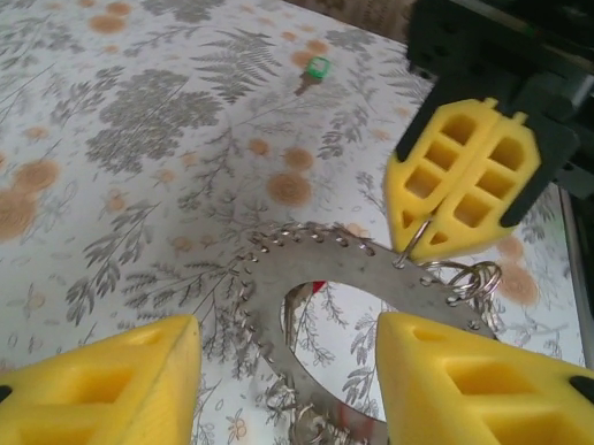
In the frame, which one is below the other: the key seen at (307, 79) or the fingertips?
the fingertips

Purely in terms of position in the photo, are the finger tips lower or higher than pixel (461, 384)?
higher

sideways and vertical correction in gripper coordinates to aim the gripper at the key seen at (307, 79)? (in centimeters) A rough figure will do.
right: 3 centimeters / down: 6 centimeters

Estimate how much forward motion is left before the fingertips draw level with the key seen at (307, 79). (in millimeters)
443 millimeters

